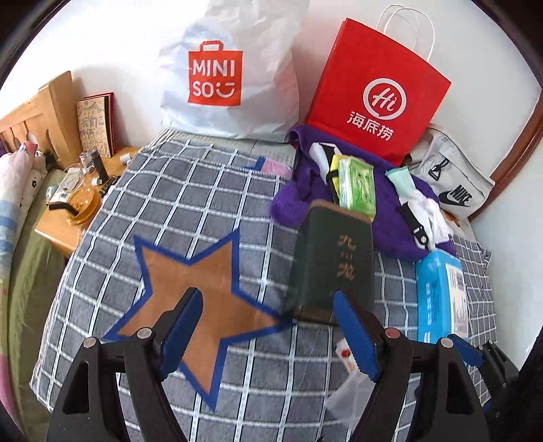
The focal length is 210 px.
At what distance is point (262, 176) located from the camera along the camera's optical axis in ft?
1.005

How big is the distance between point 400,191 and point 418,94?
0.203 m

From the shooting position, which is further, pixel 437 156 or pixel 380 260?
pixel 437 156

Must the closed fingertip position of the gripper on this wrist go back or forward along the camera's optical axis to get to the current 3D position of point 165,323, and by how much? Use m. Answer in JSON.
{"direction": "back", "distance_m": 0.055}

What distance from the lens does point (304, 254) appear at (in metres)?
0.195

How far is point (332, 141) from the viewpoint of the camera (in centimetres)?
35.6

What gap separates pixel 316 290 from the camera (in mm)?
168

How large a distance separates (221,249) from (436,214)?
366 mm

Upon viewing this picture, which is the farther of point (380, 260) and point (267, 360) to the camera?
point (380, 260)

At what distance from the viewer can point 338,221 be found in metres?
0.212

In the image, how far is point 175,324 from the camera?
0.077 meters

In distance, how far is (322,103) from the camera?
31.3cm

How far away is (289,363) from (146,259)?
0.188m

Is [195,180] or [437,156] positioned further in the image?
[437,156]

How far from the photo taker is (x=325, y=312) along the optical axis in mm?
170

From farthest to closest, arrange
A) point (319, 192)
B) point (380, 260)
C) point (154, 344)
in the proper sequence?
point (319, 192)
point (380, 260)
point (154, 344)

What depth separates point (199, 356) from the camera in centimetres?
16.9

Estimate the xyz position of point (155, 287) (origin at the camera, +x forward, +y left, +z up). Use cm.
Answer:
(19.2, 11.9, -5.3)

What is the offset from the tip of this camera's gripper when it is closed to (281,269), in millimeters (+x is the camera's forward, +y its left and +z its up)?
(105, -15, -3)

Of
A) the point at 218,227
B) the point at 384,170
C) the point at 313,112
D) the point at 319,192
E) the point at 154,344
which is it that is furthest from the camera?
the point at 384,170

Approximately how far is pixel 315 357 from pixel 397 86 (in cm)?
42.7

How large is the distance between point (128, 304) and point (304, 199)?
256mm

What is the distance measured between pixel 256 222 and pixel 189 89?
0.757ft

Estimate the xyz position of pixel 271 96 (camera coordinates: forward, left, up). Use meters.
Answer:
(0.250, -0.005, 0.201)

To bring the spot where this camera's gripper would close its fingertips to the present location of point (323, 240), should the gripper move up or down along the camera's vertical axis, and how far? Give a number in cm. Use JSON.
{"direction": "up", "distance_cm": 3.1}

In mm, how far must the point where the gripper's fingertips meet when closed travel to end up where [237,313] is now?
88

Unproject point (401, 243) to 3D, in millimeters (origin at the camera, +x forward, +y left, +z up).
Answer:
(257, -192, -10)
